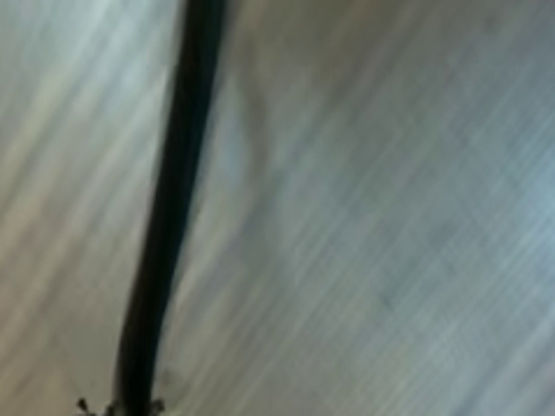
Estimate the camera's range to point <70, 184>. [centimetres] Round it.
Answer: Maybe 23 cm.
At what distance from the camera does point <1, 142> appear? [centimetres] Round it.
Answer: About 22 cm from the camera.
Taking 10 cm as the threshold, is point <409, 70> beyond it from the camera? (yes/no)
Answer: Yes.
